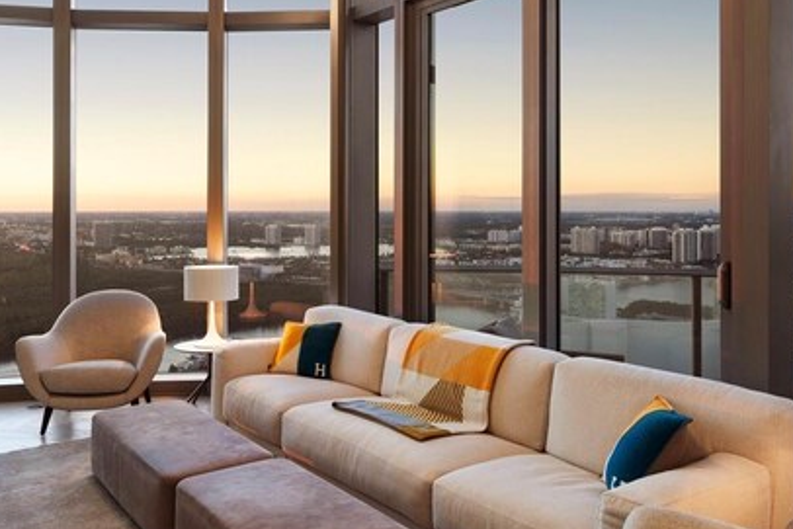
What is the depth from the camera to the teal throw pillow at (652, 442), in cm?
252.7
